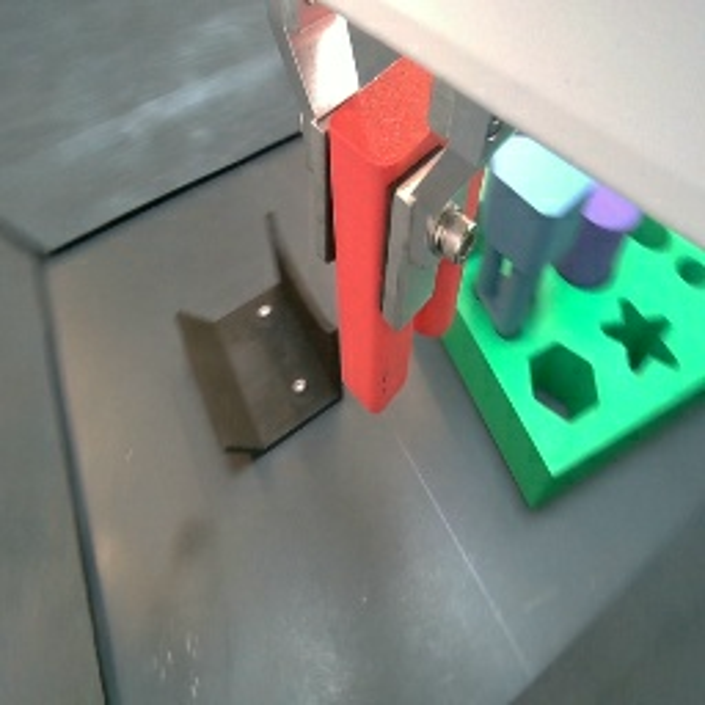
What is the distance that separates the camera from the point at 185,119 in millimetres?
510

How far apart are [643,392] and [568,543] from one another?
3.95 inches

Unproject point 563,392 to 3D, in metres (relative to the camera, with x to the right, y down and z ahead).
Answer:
(0.184, 0.023, 0.361)

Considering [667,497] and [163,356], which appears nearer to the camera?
[667,497]

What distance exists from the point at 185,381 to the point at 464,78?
0.37 m

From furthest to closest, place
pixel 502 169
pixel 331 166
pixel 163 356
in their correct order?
pixel 163 356 → pixel 502 169 → pixel 331 166

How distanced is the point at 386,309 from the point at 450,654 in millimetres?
226

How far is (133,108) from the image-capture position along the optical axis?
0.49 m

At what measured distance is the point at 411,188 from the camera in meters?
0.12

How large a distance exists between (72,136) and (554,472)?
1.774 feet

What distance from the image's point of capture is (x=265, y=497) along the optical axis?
34.6 centimetres

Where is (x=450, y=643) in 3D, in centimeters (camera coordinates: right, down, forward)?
(7.3, 14.8, 29.4)

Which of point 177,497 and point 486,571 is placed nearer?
point 486,571

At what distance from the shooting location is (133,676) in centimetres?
29.4

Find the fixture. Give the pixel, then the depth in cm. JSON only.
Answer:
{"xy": [268, 370], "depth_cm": 39.2}

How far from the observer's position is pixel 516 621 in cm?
29.8

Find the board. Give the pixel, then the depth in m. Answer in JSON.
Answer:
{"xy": [593, 386], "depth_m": 0.325}

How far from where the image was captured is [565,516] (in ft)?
1.08

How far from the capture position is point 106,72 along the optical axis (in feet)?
1.59
